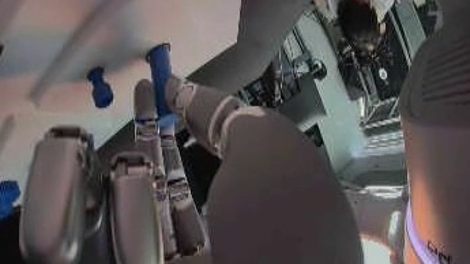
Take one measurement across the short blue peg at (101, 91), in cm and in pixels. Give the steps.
True size ≈ 2.3 cm
Opposite edges: (95, 68), (106, 106)
Size in the image = sqrt((106 - 95)^2 + (106 - 68)^2) = 40 px
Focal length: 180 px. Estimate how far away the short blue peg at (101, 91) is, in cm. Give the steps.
Distance = focal length * true size / size in the image = 180 * 2.3 / 40 = 10.3 cm
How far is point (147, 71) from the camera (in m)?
0.16
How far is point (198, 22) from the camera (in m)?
0.14
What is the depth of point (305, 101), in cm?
146.0
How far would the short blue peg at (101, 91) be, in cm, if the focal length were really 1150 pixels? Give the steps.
Distance = focal length * true size / size in the image = 1150 * 2.3 / 40 = 66.1 cm
